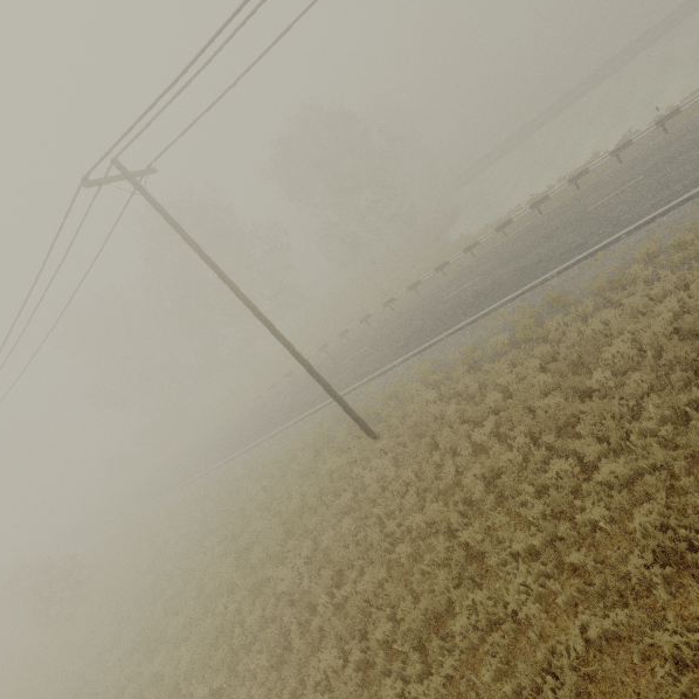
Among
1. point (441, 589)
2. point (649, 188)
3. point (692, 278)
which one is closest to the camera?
point (441, 589)

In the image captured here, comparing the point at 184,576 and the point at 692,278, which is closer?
the point at 692,278

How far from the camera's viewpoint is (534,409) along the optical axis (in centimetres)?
992

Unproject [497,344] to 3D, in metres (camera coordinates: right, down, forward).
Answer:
(5.40, -0.20, 13.71)

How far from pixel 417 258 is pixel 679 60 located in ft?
79.9

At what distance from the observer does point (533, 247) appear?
17.4 m

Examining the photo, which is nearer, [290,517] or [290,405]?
[290,517]

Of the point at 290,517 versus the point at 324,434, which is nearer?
the point at 290,517

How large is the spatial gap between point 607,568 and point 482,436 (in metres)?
4.63

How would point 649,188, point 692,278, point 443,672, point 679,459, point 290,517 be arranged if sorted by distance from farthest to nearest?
point 649,188 → point 290,517 → point 692,278 → point 679,459 → point 443,672

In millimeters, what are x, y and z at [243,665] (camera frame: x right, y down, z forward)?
(-2736, 8161, 9730)

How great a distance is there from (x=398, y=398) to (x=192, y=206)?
83.8 ft

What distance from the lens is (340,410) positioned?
18404mm

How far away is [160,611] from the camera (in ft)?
47.2

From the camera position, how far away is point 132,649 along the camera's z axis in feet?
44.7
